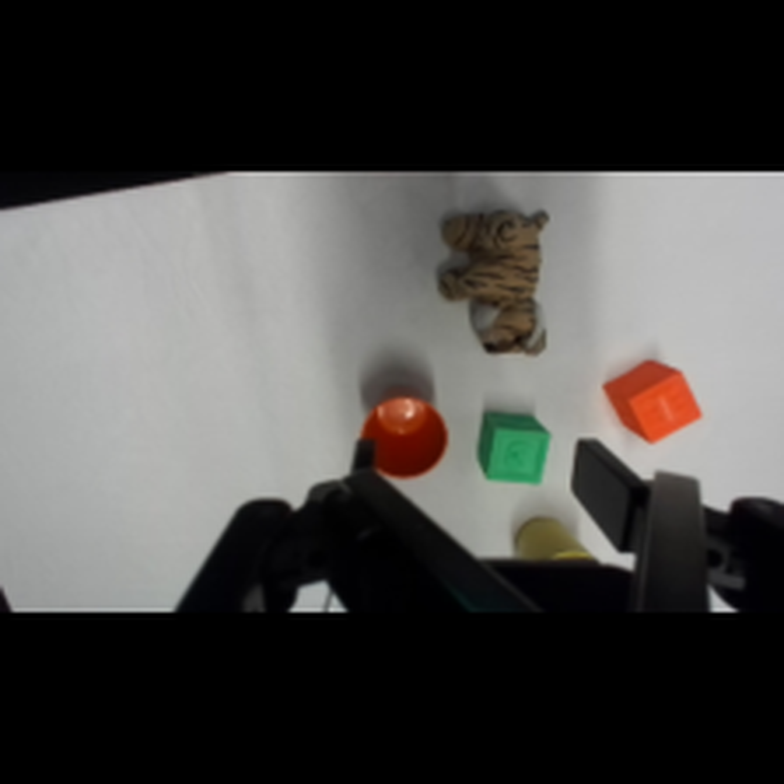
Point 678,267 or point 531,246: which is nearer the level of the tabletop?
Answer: point 678,267
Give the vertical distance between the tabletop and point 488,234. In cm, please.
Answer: 4.0
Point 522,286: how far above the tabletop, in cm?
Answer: 4.3
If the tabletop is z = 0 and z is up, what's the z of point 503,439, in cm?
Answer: 4.8
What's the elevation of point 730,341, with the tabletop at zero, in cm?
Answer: 0.0
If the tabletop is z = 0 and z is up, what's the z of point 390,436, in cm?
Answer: 1.7
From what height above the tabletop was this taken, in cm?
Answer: 43.9
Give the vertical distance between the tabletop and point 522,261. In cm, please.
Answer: 4.5
